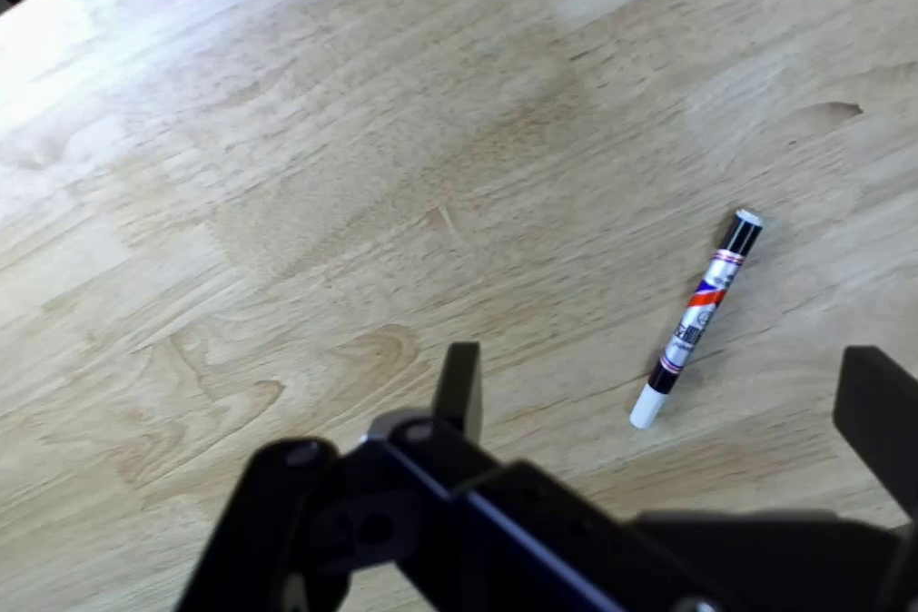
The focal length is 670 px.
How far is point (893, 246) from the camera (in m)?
0.371
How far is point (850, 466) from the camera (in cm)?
42.6
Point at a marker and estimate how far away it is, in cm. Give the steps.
Position in the image: (701, 316)
Opposite edges: (639, 428), (752, 214)
Apparent size = sqrt((752 - 639)^2 + (428 - 214)^2) = 242 px
True size ≈ 14.6 cm
Distance = focal length * true size / apparent size = 670 * 14.6 / 242 = 40.4 cm
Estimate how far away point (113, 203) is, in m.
0.386
